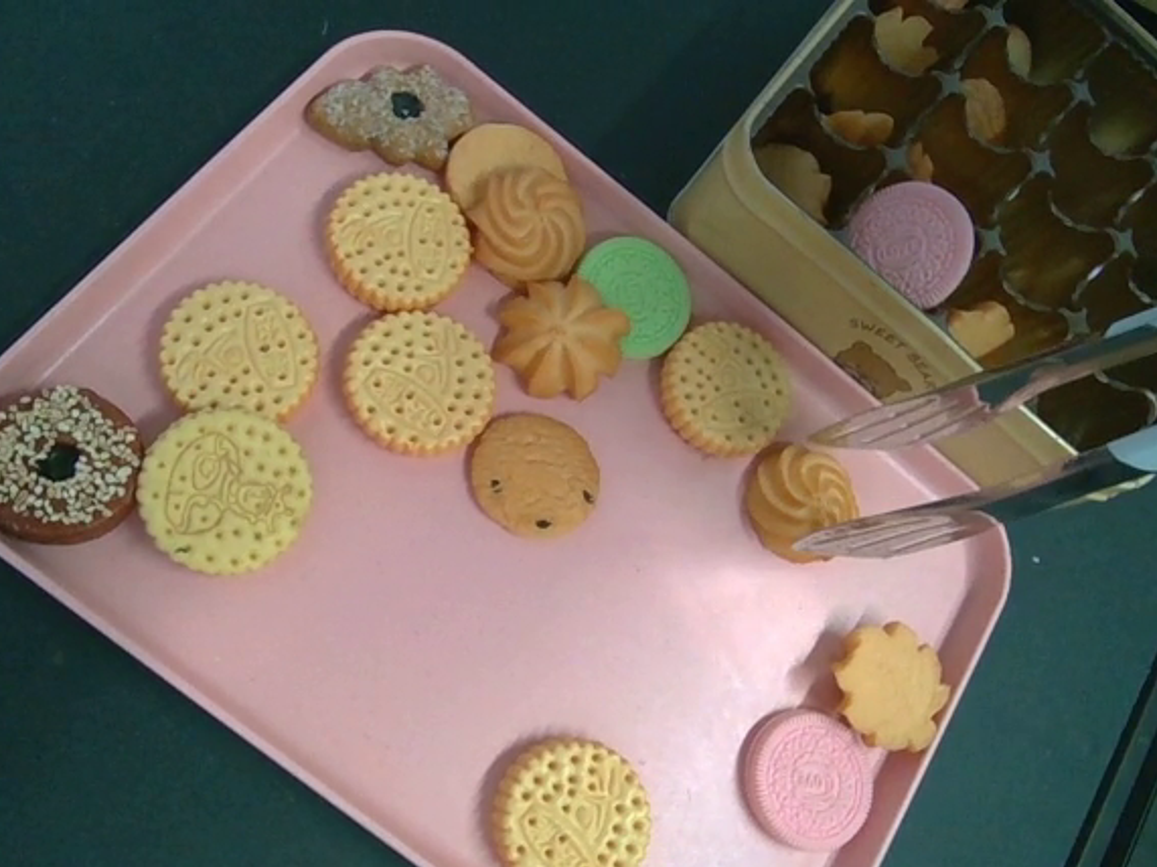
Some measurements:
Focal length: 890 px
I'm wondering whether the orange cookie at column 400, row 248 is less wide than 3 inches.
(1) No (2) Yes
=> (2) Yes
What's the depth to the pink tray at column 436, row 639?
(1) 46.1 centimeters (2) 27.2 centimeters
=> (2) 27.2 centimeters
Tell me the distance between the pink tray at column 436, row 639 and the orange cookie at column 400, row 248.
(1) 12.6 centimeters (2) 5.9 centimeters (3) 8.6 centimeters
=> (1) 12.6 centimeters
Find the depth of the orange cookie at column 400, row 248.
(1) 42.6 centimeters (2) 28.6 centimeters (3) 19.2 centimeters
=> (2) 28.6 centimeters
